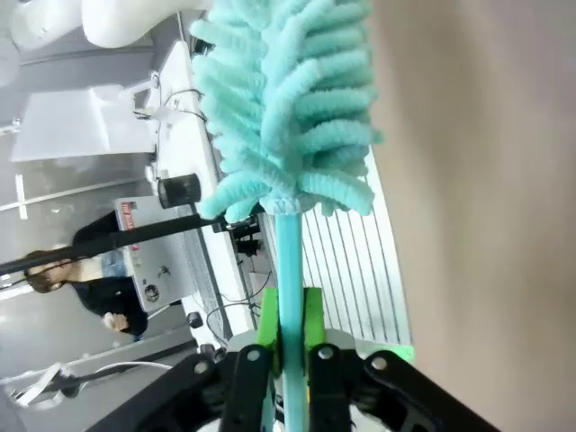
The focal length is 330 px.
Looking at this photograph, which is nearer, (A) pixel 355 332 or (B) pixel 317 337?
(B) pixel 317 337

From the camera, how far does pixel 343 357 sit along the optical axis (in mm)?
99

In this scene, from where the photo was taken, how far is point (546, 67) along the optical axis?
0.563ft

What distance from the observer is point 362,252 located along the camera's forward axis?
1.258 ft

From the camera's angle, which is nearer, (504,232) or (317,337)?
(317,337)

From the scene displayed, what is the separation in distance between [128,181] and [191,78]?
5.889 ft

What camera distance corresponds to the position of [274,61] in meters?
0.097

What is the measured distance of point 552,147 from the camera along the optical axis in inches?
7.37

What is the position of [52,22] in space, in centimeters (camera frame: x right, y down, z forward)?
(-40.8, -34.9, 37.9)

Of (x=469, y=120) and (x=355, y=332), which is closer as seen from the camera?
(x=469, y=120)

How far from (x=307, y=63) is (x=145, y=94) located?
1.002m

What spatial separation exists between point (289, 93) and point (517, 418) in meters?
0.371

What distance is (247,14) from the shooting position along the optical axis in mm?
96

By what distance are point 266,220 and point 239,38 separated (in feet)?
2.240

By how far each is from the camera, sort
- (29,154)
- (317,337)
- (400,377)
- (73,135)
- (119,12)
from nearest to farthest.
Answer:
(400,377) < (317,337) < (119,12) < (29,154) < (73,135)

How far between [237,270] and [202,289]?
227 millimetres

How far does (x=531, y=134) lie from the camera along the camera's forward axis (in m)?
0.200

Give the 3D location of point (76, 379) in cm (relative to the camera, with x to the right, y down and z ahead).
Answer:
(-67.5, 50.0, 80.4)

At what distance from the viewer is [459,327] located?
0.290 meters

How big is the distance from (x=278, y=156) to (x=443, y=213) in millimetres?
236

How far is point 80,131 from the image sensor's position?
680 mm

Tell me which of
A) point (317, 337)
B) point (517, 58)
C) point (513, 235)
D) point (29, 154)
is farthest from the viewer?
point (29, 154)

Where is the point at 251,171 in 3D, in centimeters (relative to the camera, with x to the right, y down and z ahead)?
(-1.2, -1.7, 10.4)
